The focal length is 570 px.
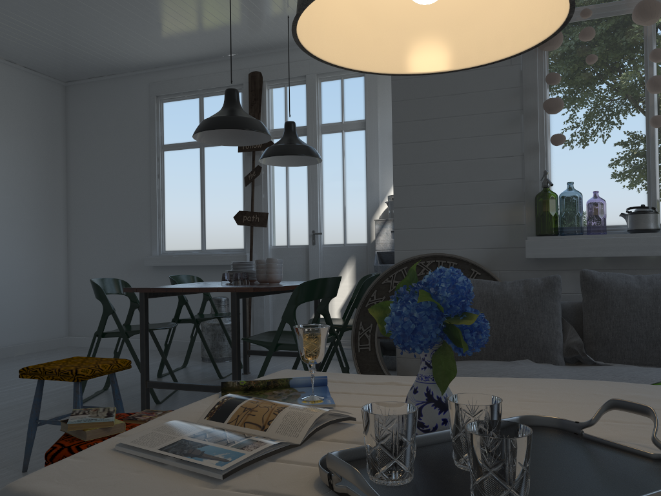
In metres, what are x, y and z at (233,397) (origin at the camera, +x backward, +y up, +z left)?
(-1.36, -0.33, 0.23)

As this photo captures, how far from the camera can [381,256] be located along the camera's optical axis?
5852 mm

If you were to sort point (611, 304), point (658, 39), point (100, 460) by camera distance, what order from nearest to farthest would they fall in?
point (100, 460) → point (611, 304) → point (658, 39)

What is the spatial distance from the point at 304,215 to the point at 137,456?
579 centimetres

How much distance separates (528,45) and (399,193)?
2586 millimetres

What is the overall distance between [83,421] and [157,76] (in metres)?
6.59

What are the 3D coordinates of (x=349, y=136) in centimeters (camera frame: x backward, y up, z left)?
(-663, 141, -22)

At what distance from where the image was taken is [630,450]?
1057 mm

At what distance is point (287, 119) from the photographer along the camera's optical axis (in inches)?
272

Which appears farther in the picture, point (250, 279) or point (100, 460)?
point (250, 279)

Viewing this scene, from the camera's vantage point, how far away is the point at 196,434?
1150 millimetres

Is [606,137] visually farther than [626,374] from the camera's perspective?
Yes

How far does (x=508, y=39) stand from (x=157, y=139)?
264 inches

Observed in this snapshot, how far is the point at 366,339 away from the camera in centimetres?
390

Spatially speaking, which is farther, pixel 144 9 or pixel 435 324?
pixel 144 9

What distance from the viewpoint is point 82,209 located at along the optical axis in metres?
7.89

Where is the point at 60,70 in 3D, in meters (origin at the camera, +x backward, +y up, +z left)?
(-7.51, 2.46, 3.54)

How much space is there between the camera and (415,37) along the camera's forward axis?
1.54 meters

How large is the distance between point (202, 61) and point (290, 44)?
1232 millimetres

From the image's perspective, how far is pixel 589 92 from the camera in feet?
11.9

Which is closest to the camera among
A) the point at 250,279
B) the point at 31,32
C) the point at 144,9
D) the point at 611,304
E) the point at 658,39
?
the point at 611,304

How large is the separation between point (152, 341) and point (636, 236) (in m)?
5.95

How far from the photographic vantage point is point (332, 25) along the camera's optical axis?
4.76 ft
